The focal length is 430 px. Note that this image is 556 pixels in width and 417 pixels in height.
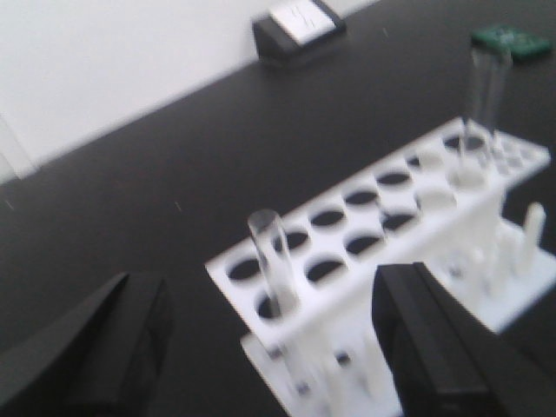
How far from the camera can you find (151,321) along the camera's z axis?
0.327 feet

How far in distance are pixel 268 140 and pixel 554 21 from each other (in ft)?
1.578

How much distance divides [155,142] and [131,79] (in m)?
0.130

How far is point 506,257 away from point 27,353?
0.286m

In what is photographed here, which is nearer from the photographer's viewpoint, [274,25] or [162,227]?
[162,227]

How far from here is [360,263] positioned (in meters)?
0.233

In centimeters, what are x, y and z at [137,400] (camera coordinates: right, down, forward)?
(-2.7, 4.3, 8.7)

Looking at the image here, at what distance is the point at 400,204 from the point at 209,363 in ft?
0.581

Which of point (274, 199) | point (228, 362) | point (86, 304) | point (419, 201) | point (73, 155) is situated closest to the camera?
point (86, 304)

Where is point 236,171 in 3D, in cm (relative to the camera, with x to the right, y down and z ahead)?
(-3.9, -2.2, 50.9)

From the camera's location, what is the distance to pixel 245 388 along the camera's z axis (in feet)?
0.957

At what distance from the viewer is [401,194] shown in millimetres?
272

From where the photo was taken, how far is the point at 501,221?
35.3 centimetres

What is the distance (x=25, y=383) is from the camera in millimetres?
67

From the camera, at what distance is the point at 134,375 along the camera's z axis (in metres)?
0.086

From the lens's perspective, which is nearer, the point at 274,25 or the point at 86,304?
the point at 86,304

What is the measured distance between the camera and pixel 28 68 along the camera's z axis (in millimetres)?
580

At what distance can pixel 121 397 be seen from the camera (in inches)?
3.03

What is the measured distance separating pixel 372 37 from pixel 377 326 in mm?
727

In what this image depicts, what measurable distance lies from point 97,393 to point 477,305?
0.275 m

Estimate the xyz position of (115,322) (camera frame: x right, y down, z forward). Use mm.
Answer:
(-34, 29, 94)

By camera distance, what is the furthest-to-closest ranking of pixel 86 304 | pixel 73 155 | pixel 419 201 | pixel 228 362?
pixel 73 155
pixel 228 362
pixel 419 201
pixel 86 304

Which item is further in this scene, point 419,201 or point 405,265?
point 419,201
